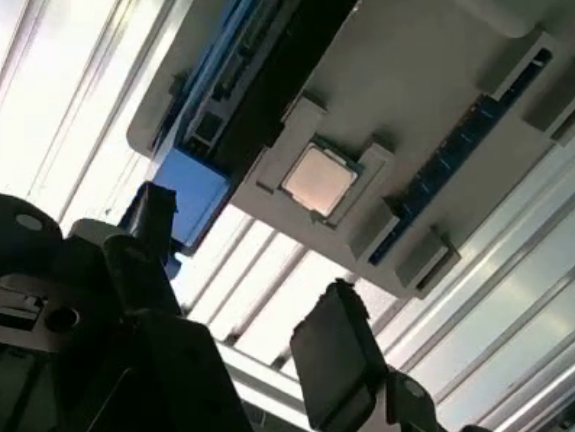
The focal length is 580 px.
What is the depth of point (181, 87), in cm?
30.5
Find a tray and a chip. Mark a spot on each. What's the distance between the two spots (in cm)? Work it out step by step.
Tray: at (427, 81), depth ≈ 30.2 cm
Chip: at (320, 180), depth ≈ 32.4 cm
Offset in the image plane ≈ 7.2 cm
Depth offset = 32.4 - 30.2 = 2.2 cm
Distance = sqrt(offset in the image plane^2 + depth offset^2) = sqrt(7.2^2 + 2.2^2) = 7.5 cm
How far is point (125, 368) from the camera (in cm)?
9.0
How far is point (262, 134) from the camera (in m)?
0.174
